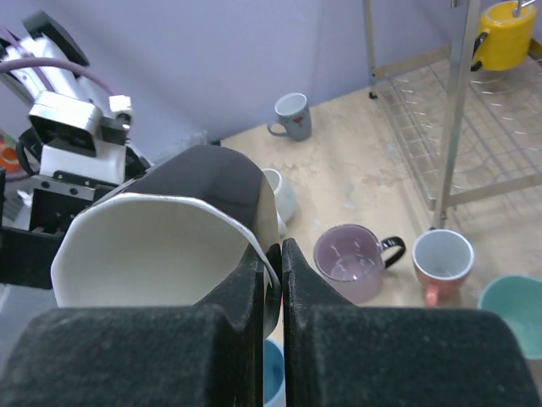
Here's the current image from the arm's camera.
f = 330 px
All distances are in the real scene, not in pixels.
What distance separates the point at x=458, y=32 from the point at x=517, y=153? About 15 in apart.
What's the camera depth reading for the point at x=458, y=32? Maybe 10 in.
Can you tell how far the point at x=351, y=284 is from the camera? Its depth is about 17 in.
